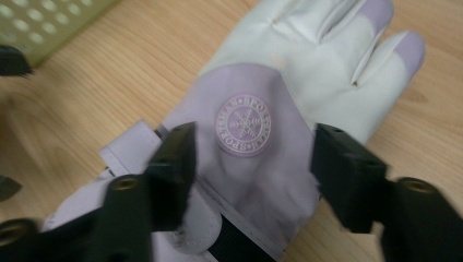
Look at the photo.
quick one: x, y, z of the round snowflake badge from the camera in cm? axes x right, y down, z forward.

(0.6, -0.3, 10.9)

Taking the camera as the origin, where is the glove? Express it as x, y, z in cm along x right, y down, z forward.

(3.6, -3.0, 12.4)

